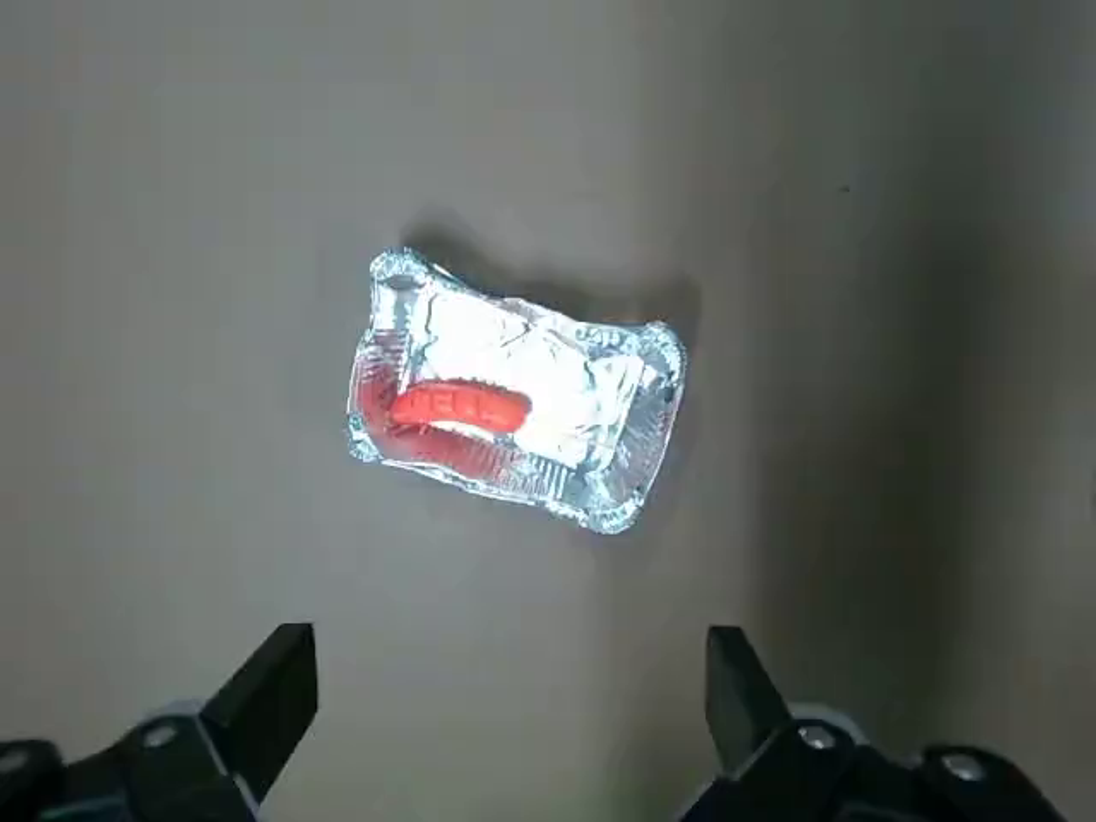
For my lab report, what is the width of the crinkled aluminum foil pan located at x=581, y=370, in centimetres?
14.3 centimetres
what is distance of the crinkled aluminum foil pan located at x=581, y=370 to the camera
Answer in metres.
0.471 metres
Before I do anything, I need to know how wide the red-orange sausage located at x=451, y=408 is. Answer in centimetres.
3.2 centimetres
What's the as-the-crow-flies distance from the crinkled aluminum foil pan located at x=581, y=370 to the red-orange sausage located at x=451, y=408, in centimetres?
10.2 centimetres
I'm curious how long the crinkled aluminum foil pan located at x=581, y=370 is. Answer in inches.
9.1 inches
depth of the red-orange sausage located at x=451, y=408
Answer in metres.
0.495 metres
